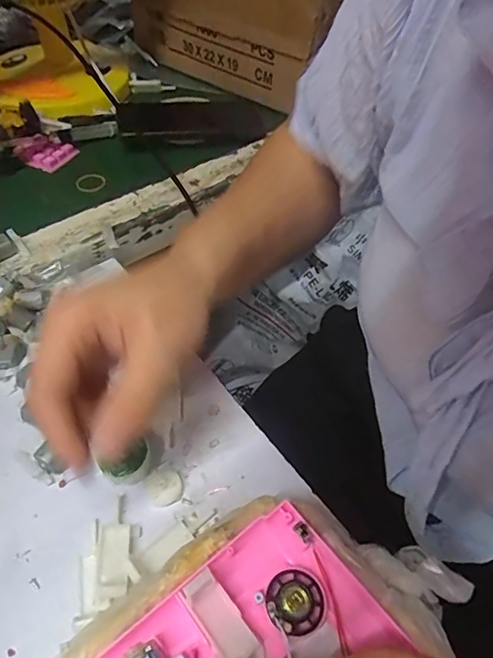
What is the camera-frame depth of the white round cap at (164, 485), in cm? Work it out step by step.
Opposite edges: (144, 486), (184, 486)
Physical span parallel to the image plane ≈ 2.5 cm
Apparent span = 184 - 144 = 40 px
Focal length ≈ 470 px
Depth = focal length · physical span / apparent span = 470 · 2.5 / 40 = 29.4 cm
